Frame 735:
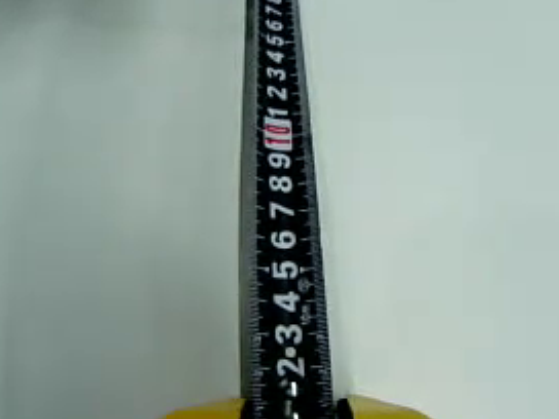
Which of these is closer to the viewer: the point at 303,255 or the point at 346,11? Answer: the point at 303,255
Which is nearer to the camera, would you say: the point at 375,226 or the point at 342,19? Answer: the point at 375,226
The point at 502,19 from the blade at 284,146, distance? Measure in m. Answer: around 0.148 m
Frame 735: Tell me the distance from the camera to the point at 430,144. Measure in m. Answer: around 0.165 m
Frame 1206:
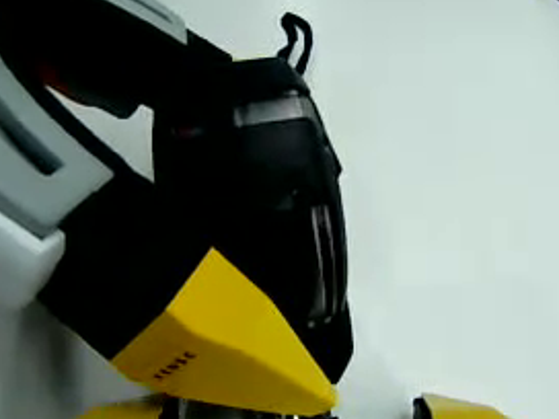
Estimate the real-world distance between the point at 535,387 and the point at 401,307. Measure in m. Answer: around 0.060 m
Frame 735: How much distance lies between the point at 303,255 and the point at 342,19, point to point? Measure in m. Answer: around 0.123 m
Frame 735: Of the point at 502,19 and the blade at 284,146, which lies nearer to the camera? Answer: the blade at 284,146
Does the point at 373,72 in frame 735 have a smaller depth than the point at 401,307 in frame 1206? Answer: no
